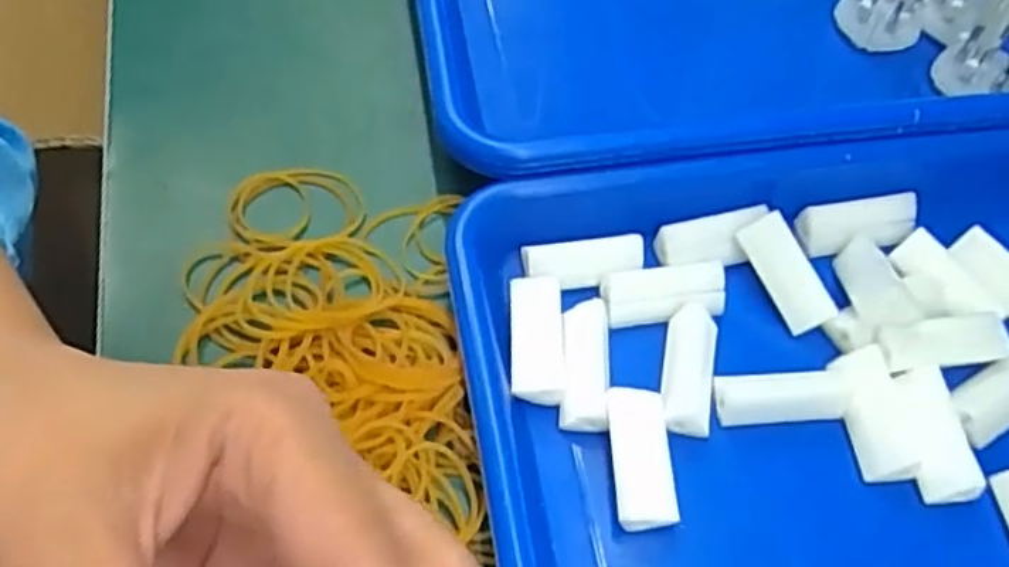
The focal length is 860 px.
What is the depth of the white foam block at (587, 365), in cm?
30.4
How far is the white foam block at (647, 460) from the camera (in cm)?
28.8
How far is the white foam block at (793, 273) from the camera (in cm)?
33.0
